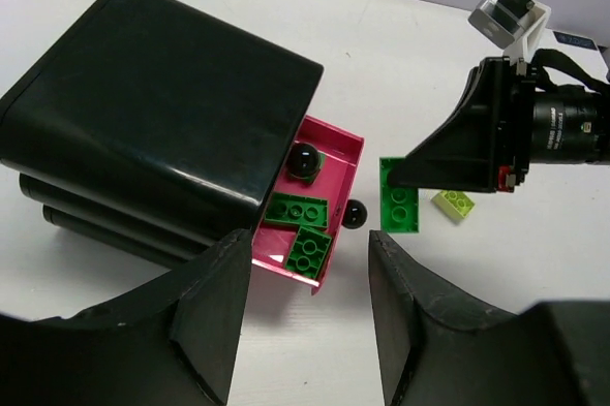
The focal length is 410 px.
Would the round black knob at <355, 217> require a move to the left to line up with the stationary gripper? Return JSON.
Answer:
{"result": true}
In the camera image, which side of the gripper is the dark green lego at <287, 209> on: left or right? Return JSON.
Answer:
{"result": "left"}
